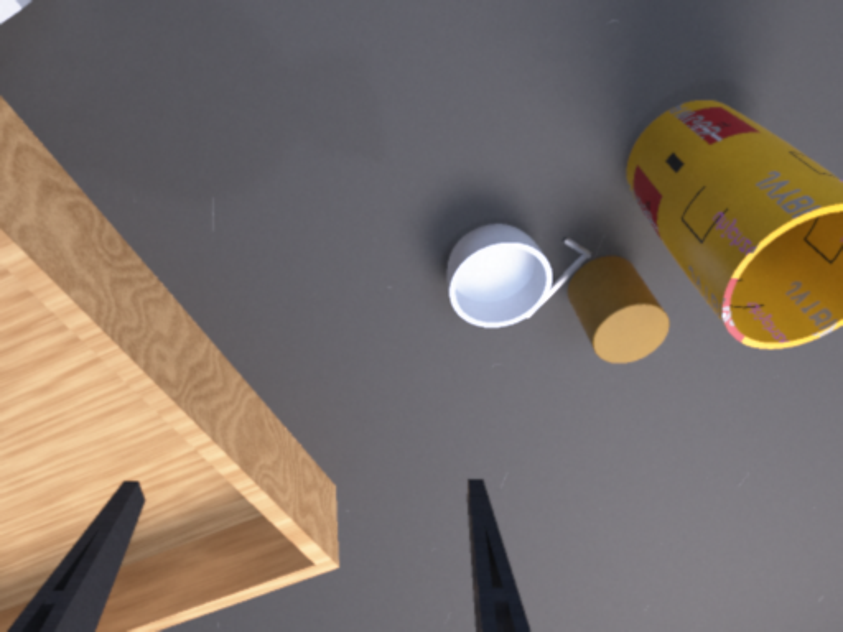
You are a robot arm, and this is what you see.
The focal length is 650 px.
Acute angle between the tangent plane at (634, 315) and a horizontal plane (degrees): 1
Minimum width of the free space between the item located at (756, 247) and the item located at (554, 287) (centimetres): 3
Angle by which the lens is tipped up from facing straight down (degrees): 40
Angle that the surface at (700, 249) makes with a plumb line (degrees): 1
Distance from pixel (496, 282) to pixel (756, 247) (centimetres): 12
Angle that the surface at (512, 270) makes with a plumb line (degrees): 90
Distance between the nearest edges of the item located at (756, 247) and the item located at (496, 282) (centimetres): 4
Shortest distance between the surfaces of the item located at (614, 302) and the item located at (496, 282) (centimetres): 2
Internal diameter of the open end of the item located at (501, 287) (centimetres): 4
